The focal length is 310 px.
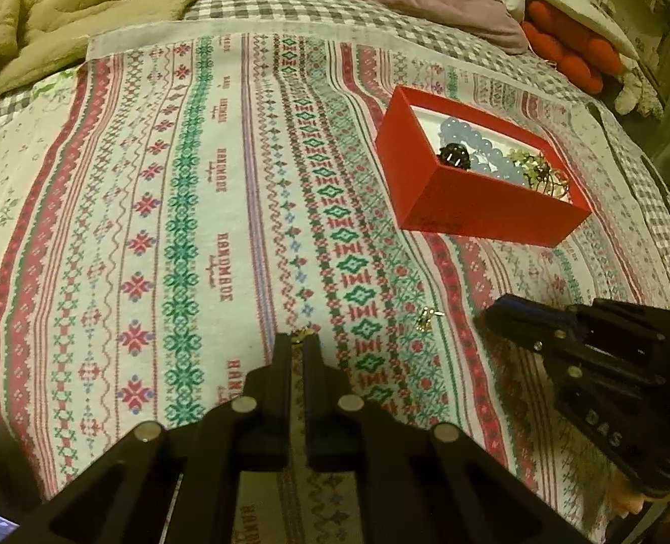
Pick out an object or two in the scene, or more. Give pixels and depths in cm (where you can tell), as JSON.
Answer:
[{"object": "gold earring", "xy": [303, 335]}, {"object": "woven patterned cloth", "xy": [188, 232], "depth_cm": 16.0}]

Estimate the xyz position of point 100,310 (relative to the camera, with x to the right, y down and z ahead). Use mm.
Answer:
(-124, 22, 130)

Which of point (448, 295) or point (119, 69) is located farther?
point (119, 69)

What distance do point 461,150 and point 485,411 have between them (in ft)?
0.510

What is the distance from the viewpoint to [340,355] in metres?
0.151

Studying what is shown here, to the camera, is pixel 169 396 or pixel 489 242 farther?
pixel 489 242

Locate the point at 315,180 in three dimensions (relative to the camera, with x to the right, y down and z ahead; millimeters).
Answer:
(-12, -59, 195)

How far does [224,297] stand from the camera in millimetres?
150

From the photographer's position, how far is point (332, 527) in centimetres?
10.5

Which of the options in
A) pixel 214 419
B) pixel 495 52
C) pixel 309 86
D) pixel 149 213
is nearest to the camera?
pixel 214 419

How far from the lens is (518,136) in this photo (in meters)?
0.236

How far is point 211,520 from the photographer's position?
40 mm

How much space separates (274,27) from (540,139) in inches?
12.05

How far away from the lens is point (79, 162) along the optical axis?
182 mm

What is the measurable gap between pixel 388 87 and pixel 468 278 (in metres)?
0.252

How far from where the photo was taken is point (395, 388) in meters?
0.148

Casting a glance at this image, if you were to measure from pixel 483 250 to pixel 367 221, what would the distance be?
3.68 inches

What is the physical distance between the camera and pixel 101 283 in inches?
5.38
